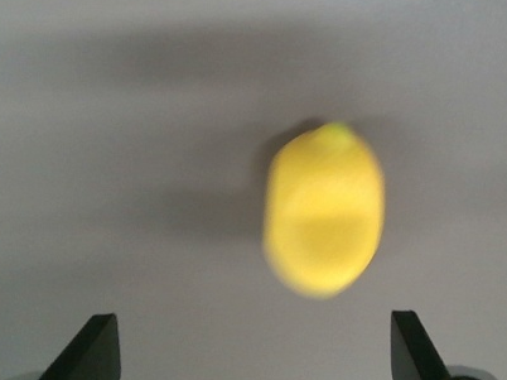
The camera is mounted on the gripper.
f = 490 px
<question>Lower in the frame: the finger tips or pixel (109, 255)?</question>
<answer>the finger tips</answer>
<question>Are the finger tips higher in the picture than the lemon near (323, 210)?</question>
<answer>no</answer>
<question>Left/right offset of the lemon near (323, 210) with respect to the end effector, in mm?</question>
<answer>29 millimetres to the right</answer>
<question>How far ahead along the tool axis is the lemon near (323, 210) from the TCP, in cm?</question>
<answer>7.1 centimetres</answer>
